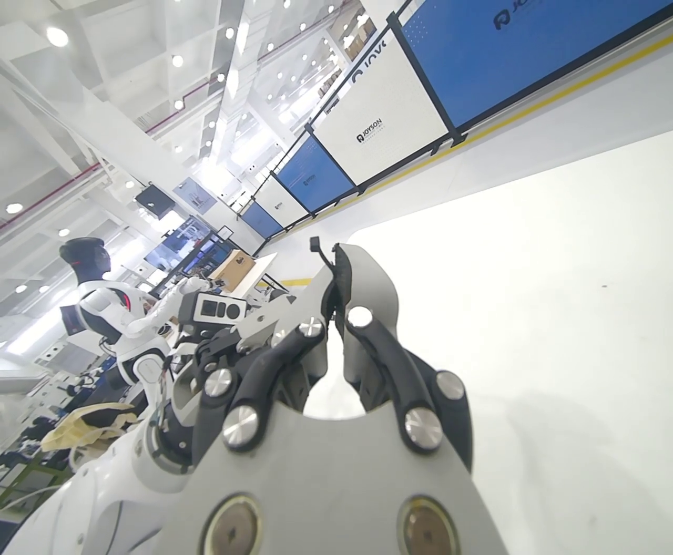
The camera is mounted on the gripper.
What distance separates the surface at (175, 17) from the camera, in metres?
About 3.540 m.
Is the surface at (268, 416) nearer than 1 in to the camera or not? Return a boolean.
False
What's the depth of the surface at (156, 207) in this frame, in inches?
About 161.4 in.
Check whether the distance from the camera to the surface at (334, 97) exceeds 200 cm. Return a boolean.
True
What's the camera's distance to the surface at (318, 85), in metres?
About 4.947 m.
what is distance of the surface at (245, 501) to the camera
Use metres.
About 0.046 m.
